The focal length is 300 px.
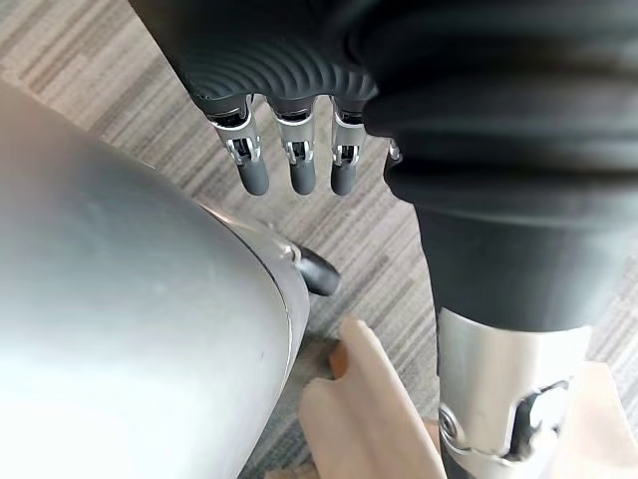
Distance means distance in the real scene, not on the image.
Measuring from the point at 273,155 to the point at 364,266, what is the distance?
0.268m

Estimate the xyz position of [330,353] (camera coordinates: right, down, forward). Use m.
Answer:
(0.006, 0.193, 0.557)

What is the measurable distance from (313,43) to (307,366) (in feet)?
1.827

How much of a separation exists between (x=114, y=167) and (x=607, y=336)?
0.825 m

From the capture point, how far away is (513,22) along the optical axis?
0.044 meters

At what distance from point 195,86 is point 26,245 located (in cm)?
6.1

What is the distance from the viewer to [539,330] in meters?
0.064

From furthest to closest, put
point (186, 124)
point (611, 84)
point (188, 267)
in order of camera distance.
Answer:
1. point (186, 124)
2. point (188, 267)
3. point (611, 84)

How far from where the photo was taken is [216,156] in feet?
1.796

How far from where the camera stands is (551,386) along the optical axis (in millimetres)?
70

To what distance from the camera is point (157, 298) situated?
0.091 meters

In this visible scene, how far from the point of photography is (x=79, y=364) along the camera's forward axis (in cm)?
6.9

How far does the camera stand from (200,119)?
54.2 cm

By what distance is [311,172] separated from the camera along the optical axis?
19.3 centimetres

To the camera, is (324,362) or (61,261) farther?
(324,362)

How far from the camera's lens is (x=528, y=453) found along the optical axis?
0.077 meters

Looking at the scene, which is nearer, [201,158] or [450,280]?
[450,280]

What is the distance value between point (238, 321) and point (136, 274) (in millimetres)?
48

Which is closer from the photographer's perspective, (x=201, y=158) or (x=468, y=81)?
(x=468, y=81)

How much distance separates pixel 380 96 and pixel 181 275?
8.4cm

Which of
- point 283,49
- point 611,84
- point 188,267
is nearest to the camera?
point 611,84

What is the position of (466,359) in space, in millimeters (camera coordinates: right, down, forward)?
(35, 28, 76)

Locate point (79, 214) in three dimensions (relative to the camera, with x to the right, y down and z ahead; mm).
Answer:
(-67, -10, 82)
